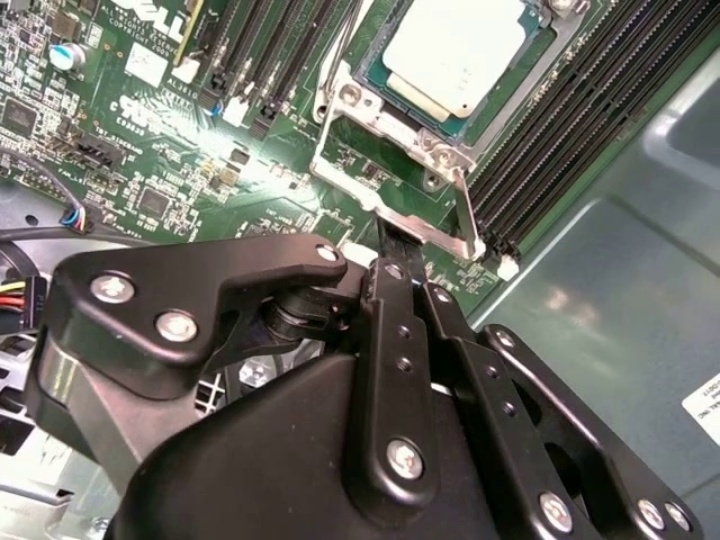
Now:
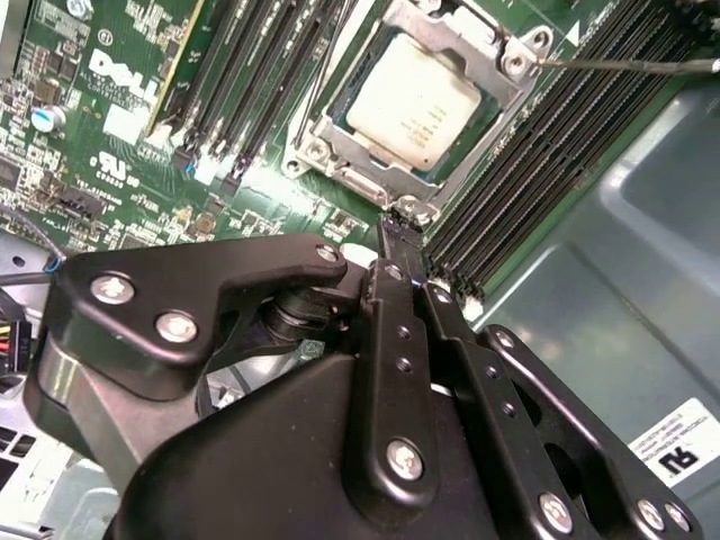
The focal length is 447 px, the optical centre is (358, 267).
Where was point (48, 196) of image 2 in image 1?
[65, 144]
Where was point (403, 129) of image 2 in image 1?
[442, 71]
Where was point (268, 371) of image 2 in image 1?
hidden
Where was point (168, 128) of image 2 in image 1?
[195, 64]
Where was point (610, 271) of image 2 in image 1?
[661, 219]
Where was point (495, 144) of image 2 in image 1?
[536, 90]
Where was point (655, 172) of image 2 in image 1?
[707, 117]
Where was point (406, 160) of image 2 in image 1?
[444, 106]
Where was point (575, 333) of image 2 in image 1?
[624, 284]
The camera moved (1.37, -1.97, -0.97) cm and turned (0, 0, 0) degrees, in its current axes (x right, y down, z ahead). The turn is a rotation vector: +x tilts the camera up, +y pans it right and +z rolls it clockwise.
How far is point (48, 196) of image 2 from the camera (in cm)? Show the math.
In image 1: (65, 144)
Lens distortion: small
With the camera's turn undone = (65, 144) rotated by (0, 0, 0) degrees = (65, 144)
Shift in y = 144 − 196 = -52 px
Pixels from centre = 144 − 267 = -123 px
Depth = (focal length × move down − pixels from centre × move ahead) / shift = (447 × (-1.97) − (-123) × (-0.97)) / (-52) = (-880.59 − 119.31) / (-52) = -999.9 / (-52) = 19.2 cm
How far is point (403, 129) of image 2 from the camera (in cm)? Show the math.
In image 1: (442, 71)
Lens distortion: small
With the camera's turn undone = (442, 71) rotated by (0, 0, 0) degrees = (442, 71)
Shift in y = 71 − 129 = -58 px
Pixels from centre = 71 − 267 = -196 px
Depth = (focal length × move down − pixels from centre × move ahead) / shift = (447 × (-1.97) − (-196) × (-0.97)) / (-58) = (-880.59 − 190.12) / (-58) = -1070.71 / (-58) = 18.5 cm
